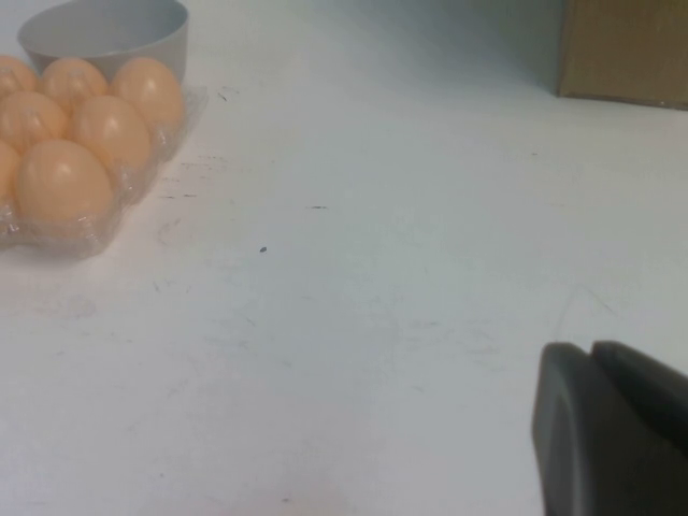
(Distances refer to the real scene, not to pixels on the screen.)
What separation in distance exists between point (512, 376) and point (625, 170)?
0.176m

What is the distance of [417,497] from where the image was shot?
23.2cm

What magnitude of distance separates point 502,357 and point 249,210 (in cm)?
16.7

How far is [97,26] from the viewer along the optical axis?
0.494 m

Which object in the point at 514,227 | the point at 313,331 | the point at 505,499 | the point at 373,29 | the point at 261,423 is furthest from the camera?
the point at 373,29

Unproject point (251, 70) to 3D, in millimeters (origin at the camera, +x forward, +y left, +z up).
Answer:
(503, 65, 151)

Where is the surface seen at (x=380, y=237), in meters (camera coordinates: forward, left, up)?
(0.345, -0.024, 0.015)

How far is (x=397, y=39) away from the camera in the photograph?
0.525 meters

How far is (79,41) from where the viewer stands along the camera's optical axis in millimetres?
488

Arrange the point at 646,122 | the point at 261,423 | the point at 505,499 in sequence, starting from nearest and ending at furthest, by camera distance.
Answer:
the point at 505,499 → the point at 261,423 → the point at 646,122

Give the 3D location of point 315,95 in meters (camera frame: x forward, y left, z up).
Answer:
(0.469, 0.014, 0.123)

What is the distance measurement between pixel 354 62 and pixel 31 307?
30.1cm

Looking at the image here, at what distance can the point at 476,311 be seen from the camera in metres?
0.299

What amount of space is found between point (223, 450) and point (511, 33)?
1.358ft

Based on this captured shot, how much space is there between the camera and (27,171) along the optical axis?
317 mm

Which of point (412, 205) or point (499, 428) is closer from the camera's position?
point (499, 428)

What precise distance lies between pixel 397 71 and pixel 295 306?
25.2cm

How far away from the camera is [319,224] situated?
14.02 inches

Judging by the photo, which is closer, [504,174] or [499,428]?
[499,428]

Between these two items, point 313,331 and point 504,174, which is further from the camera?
point 504,174

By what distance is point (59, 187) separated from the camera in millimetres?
316

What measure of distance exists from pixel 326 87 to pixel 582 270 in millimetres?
244

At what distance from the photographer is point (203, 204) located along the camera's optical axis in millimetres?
376
